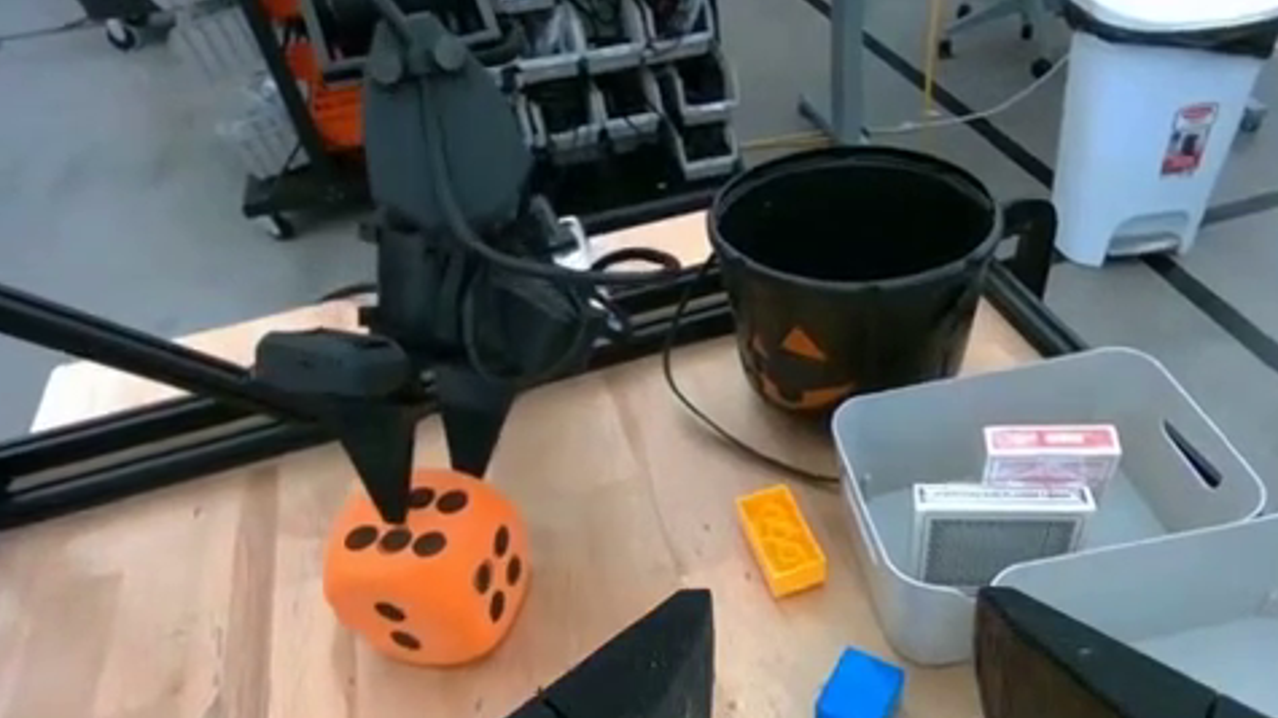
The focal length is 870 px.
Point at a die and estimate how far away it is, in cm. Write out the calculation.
Pixel: (426, 579)
Edges: (330, 550), (529, 583)
Apparent span = sqrt((529 - 330)^2 + (583 - 550)^2) = 202 px
Actual span ≈ 10.6 cm
Depth = focal length * actual span / apparent span = 870 * 10.6 / 202 = 45.7 cm
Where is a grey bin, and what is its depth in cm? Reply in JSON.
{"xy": [1187, 485], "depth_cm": 47.9}
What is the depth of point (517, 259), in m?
0.387
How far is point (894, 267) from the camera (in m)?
0.616
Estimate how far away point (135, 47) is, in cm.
358.6
